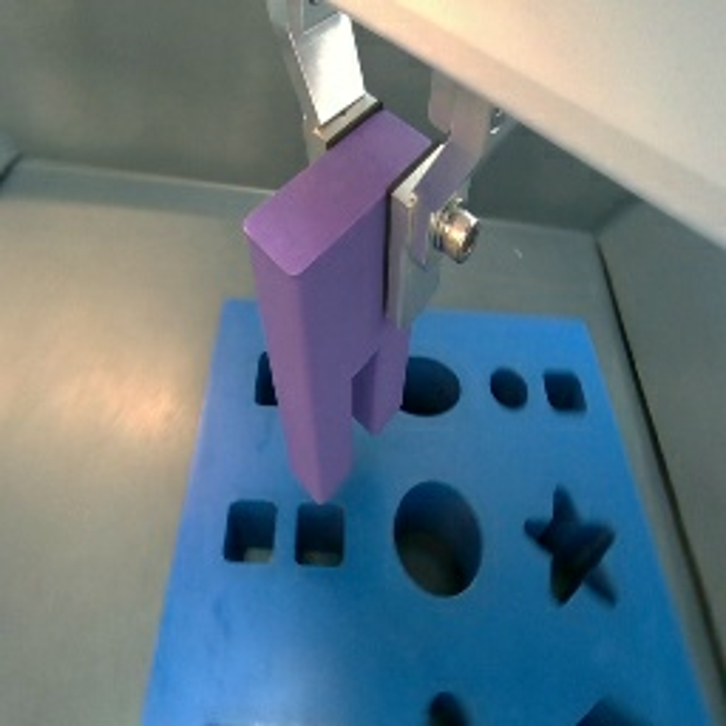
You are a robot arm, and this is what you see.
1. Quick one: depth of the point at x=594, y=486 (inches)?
9.0 inches
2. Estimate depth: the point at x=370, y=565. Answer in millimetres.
204 millimetres
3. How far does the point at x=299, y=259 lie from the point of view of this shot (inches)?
4.3 inches
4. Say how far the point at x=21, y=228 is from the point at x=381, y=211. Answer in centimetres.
38.2 centimetres
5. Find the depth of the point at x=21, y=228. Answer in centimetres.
36.5 centimetres
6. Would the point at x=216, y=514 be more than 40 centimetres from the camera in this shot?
no
